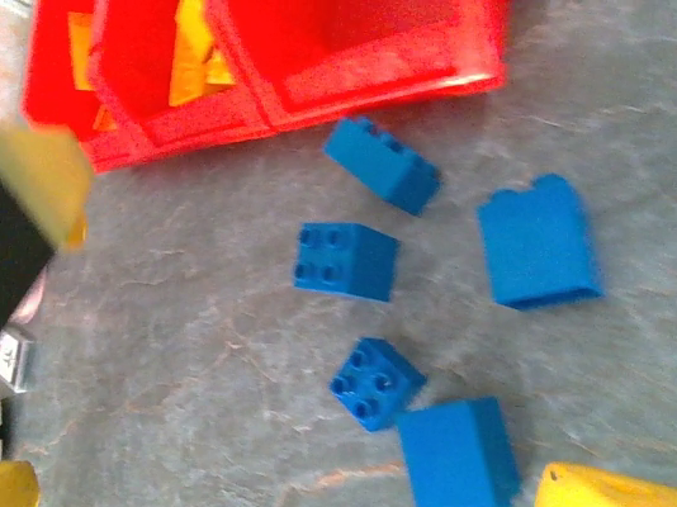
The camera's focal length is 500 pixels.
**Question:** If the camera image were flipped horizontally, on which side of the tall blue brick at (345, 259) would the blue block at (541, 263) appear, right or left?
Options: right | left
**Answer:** left

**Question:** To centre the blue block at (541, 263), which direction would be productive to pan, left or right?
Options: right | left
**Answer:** right

